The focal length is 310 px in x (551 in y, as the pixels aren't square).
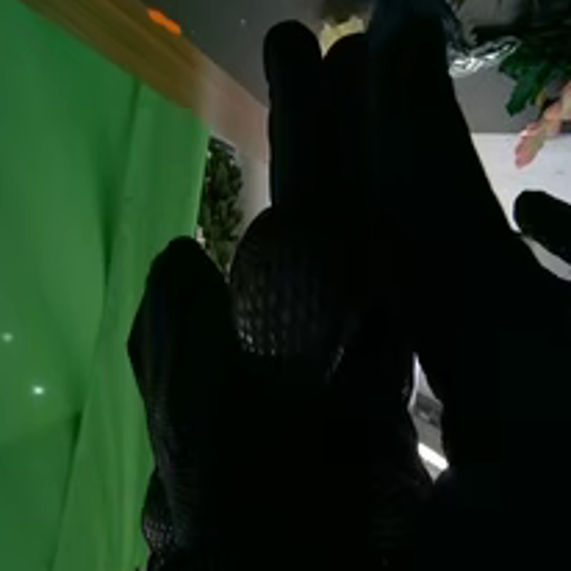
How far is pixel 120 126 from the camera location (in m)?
1.146

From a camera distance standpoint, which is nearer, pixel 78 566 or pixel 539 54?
pixel 539 54

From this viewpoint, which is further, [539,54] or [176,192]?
[176,192]

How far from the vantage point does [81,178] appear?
1.072 meters

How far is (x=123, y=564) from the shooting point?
1.253 meters

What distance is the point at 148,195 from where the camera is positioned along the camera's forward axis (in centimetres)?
123.3

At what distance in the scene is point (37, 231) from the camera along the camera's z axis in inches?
38.93

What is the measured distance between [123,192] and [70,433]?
0.523 metres

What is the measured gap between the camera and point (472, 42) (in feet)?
0.487

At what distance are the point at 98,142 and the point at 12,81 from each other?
245 mm

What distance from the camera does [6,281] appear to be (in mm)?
938

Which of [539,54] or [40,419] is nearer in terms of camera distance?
[539,54]

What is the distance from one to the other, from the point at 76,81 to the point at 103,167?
17.4cm

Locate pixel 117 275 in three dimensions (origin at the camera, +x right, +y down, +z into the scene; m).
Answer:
(-0.637, -0.021, 1.175)

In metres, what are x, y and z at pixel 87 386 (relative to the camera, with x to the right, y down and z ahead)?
(-0.727, 0.208, 1.133)

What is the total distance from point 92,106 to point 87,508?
0.823 meters

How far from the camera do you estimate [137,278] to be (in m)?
1.225

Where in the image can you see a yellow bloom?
[342, 34]
